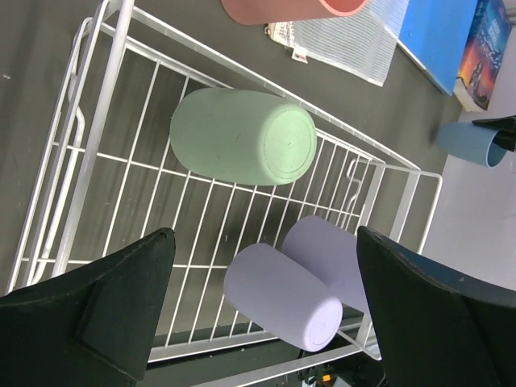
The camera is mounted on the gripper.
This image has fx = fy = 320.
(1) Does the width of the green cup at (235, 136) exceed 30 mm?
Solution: Yes
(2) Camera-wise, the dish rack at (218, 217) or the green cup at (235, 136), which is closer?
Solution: The green cup
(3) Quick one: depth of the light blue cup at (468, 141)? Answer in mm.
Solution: 578 mm
